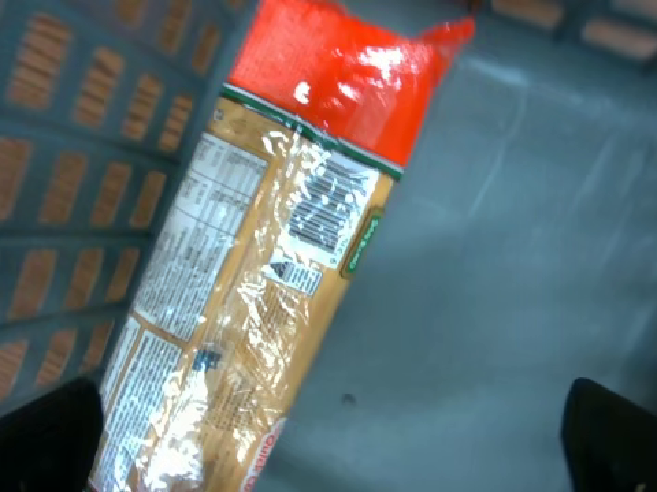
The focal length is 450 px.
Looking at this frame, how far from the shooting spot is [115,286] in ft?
0.64

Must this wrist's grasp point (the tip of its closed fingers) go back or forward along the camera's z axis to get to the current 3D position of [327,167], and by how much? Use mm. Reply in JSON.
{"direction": "forward", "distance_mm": 81}

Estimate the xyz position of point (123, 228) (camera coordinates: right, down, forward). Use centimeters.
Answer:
(-8.6, -0.7, 18.6)

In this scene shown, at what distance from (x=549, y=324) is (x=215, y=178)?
0.16m

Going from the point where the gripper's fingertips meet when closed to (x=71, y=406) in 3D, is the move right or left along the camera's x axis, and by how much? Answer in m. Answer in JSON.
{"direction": "left", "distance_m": 0.048}

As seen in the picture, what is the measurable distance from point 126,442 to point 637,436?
0.636ft

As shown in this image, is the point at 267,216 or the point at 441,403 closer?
the point at 267,216

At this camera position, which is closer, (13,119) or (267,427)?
(13,119)

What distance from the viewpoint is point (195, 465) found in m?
0.19

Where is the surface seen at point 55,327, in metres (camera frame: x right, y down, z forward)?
(-0.107, 0.032, 0.171)

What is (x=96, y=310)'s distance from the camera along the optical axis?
0.19 meters

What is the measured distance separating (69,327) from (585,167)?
224 mm

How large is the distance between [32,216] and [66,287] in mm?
37

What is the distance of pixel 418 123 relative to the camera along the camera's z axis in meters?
0.18

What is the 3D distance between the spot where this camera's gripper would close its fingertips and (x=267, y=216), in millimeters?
99

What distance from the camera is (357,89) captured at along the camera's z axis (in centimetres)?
17.2

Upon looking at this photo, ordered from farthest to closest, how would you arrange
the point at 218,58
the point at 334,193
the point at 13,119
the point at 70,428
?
1. the point at 218,58
2. the point at 334,193
3. the point at 13,119
4. the point at 70,428

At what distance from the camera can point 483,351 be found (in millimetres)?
199

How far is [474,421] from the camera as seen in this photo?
0.20 m

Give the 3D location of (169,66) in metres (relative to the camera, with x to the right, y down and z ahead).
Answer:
(-0.062, -0.070, 0.172)

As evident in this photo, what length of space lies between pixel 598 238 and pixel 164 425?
0.20m

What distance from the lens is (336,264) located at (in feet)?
0.60

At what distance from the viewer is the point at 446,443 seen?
204mm

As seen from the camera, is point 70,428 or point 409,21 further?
point 409,21

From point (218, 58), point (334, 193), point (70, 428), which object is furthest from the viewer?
point (218, 58)

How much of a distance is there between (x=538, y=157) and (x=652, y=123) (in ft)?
0.15

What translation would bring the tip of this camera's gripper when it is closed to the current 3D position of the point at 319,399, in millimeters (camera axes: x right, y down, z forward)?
(-3, 39, 116)
